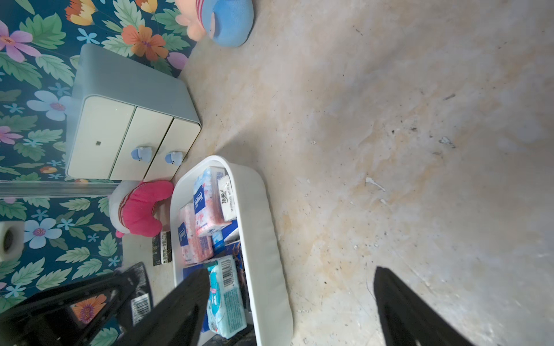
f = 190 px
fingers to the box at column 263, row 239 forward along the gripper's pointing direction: 113 millimeters.
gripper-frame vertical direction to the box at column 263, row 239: Down.
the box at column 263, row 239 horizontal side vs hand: Left.
